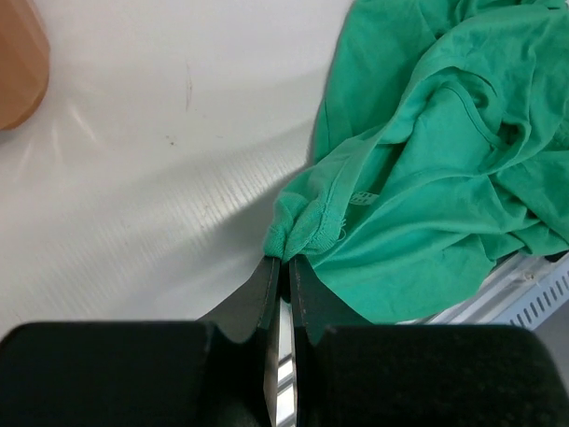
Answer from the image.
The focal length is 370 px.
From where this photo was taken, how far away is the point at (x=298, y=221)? 14.4 centimetres
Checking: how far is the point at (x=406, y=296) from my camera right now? 31.0 centimetres
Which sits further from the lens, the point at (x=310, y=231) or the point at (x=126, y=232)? The point at (x=126, y=232)
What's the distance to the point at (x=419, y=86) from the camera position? 32.2 centimetres
